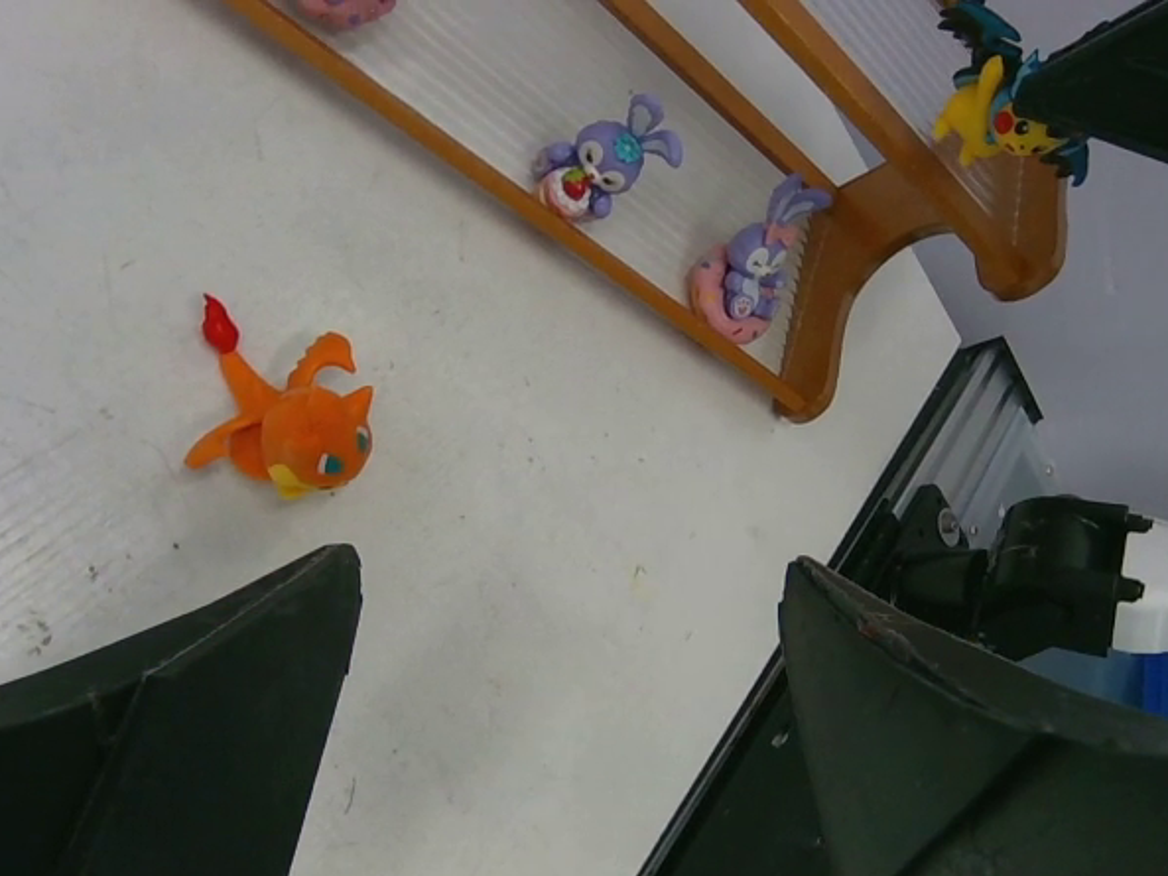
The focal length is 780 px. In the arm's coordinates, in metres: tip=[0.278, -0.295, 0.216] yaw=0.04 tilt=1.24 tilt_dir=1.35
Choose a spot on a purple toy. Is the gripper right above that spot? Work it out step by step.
Purple toy: at (582, 176)
Where the gripper would land: (281, 630)
Offset right in the image ≈ 0.111 m
Offset up in the image ≈ 0.234 m
Image right, in the arm's axes = (cos(yaw), sin(yaw)) = (cos(0.04), sin(0.04)) = (0.999, 0.040)
Image up, in the arm's axes = (-sin(yaw), cos(yaw)) = (-0.040, 0.999)
Move = offset right × image right + offset up × image up = 0.111 × (0.999, 0.040) + 0.234 × (-0.040, 0.999) = (0.102, 0.238) m
New position = tip + move = (0.278, -0.295) + (0.102, 0.238) = (0.380, -0.057) m
Distance to move = √(0.102² + 0.238²) = 0.259 m
Lined up (within 0.02 m)? 0.259 ≥ 0.02, so no
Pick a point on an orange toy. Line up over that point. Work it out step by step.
Orange toy: at (302, 438)
Where the gripper would land: (281, 630)
Offset right in the image ≈ -0.016 m (as if seen from straight overhead; perspective puts the point's pixel right of the landing spot)
Offset up in the image ≈ 0.062 m
Image right, in the arm's axes = (cos(yaw), sin(yaw)) = (cos(0.04), sin(0.04)) = (0.999, 0.040)
Image up, in the arm's axes = (-sin(yaw), cos(yaw)) = (-0.040, 0.999)
Move = offset right × image right + offset up × image up = -0.016 × (0.999, 0.040) + 0.062 × (-0.040, 0.999) = (-0.018, 0.061) m
New position = tip + move = (0.278, -0.295) + (-0.018, 0.061) = (0.260, -0.234) m
Distance to move = √((-0.018)² + 0.061²) = 0.064 m
Lined up before the move (within 0.02 m)? 0.064 ≥ 0.02, so no
